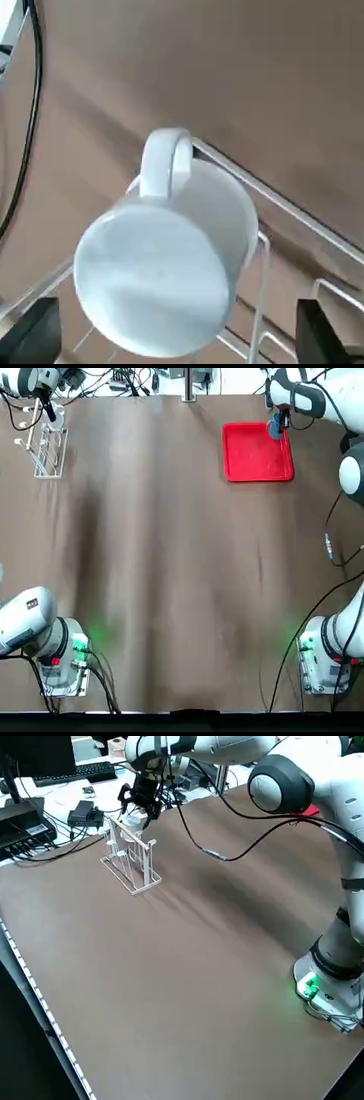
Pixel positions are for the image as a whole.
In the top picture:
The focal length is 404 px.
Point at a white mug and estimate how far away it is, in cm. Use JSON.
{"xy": [164, 268], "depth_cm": 15.3}
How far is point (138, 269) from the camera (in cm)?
15.5
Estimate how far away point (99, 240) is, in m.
0.155
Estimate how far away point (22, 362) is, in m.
0.112
